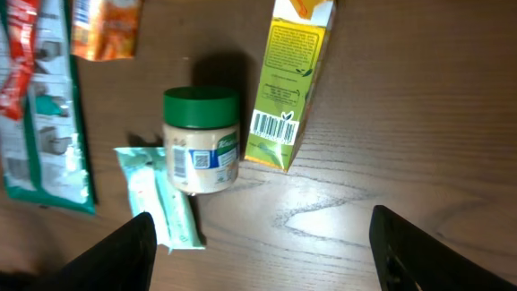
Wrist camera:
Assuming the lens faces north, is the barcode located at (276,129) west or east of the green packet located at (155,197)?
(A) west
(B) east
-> B
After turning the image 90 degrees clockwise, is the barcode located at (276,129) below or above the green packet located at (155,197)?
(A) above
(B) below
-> B
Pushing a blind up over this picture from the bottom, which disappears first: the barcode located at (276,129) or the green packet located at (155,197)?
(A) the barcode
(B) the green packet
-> B
